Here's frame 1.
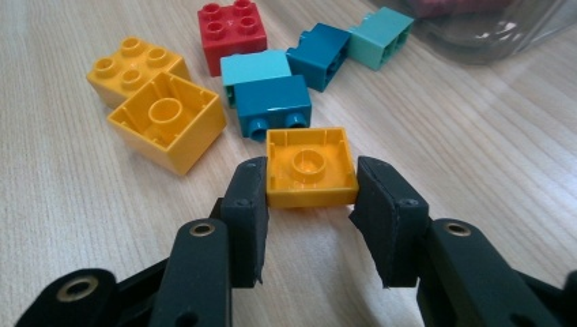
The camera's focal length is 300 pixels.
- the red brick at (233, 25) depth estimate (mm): 148
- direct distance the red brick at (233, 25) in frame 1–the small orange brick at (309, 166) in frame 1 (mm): 93
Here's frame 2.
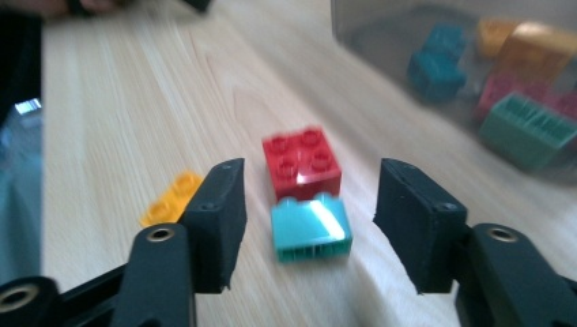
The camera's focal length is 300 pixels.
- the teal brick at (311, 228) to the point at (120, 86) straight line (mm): 192
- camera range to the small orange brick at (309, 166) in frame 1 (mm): 99
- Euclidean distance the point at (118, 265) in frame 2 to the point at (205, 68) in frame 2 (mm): 155
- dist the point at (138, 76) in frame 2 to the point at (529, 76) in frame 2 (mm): 248
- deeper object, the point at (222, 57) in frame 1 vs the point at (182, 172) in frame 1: point at (222, 57) in frame 1
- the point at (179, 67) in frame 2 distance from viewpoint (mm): 235
